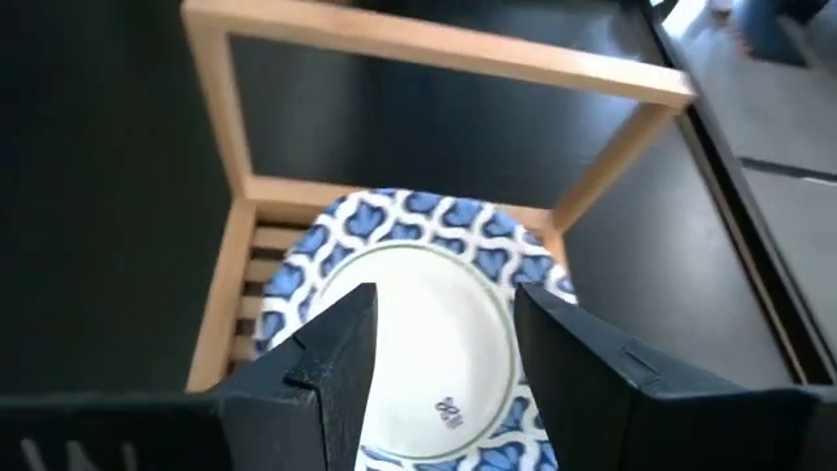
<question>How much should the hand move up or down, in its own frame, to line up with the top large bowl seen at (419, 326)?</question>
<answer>Go 94 millimeters down.</answer>
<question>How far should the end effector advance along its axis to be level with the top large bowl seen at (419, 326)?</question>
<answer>134 millimeters.</answer>
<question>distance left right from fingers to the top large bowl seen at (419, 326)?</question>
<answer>Close to 9 millimeters to the left.</answer>
